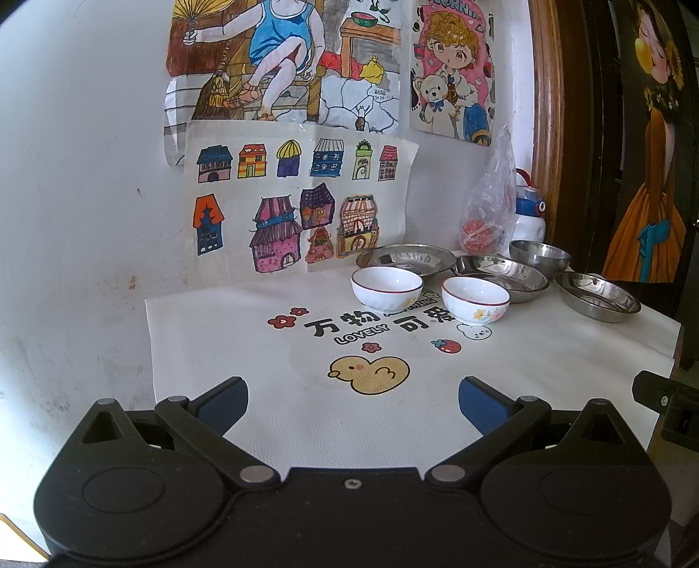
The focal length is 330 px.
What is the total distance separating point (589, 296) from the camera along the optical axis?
0.445 m

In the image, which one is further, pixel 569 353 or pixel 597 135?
pixel 597 135

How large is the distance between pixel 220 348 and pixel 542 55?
87.0cm

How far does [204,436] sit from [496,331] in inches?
13.96

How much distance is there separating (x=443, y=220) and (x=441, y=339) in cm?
36.8

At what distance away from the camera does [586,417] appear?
0.073m

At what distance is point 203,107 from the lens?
1.097 feet

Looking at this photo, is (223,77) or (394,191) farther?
(394,191)

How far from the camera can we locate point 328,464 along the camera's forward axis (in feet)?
0.633

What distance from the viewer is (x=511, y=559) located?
1.34 inches

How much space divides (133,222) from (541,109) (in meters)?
0.823

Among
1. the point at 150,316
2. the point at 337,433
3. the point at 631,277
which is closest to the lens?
the point at 337,433

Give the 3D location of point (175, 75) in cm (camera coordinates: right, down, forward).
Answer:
(-22.1, -28.3, 29.2)

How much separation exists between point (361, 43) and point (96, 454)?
569mm

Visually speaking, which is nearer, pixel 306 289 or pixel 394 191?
pixel 306 289

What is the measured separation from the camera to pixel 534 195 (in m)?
0.578

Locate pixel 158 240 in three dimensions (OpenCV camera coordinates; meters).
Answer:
(-0.254, -0.080, 0.371)

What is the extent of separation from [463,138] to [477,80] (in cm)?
14.9

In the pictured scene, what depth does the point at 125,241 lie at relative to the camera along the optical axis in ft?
1.130

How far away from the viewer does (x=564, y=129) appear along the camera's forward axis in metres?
0.544

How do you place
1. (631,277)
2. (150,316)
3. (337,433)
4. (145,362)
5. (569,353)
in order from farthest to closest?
(631,277)
(145,362)
(150,316)
(569,353)
(337,433)

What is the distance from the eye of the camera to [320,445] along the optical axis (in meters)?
0.208

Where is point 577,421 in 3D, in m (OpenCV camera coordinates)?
(0.064, 0.034, 0.072)
